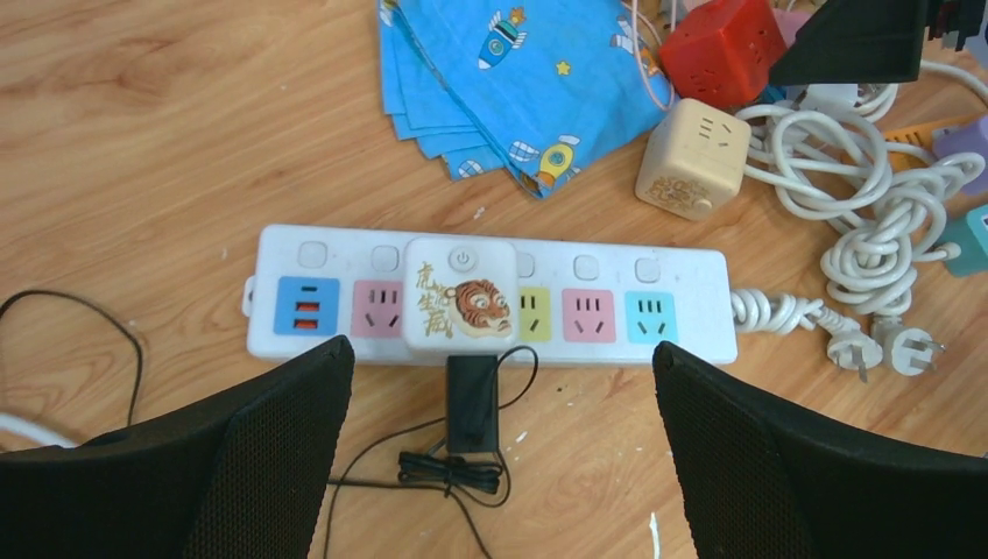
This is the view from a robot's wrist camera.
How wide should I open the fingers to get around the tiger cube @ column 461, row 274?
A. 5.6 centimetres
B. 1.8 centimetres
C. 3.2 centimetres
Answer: A. 5.6 centimetres
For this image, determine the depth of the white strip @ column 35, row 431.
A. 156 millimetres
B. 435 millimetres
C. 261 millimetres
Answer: C. 261 millimetres
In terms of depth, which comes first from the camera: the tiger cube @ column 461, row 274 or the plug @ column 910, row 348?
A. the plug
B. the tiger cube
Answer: B. the tiger cube
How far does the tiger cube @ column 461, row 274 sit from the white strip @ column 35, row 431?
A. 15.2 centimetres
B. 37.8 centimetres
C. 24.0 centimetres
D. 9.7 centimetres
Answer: C. 24.0 centimetres
